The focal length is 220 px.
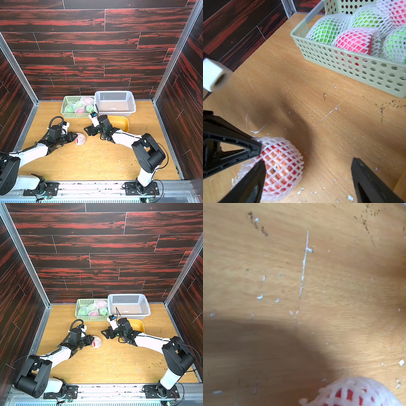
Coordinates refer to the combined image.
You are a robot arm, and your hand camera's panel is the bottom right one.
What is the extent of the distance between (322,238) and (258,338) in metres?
0.11

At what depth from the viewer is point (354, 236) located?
0.760 ft

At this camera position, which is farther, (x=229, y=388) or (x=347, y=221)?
(x=347, y=221)

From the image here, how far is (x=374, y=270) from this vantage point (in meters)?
0.23

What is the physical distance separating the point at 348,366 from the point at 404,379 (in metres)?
0.08

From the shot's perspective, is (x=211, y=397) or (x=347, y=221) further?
(x=347, y=221)

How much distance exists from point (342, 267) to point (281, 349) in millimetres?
95

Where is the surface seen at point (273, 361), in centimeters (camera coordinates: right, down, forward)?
(-2.1, 3.9, 16.4)

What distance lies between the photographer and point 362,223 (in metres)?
0.24

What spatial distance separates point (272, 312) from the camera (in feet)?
0.57

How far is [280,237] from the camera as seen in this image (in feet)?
0.64

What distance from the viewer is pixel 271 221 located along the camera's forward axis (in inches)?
7.62

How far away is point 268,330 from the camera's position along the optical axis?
0.553ft

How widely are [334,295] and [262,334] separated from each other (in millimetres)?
72

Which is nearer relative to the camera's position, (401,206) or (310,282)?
(310,282)

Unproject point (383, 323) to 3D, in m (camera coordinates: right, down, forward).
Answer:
(0.084, 0.019, 0.219)

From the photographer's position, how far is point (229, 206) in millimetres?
182

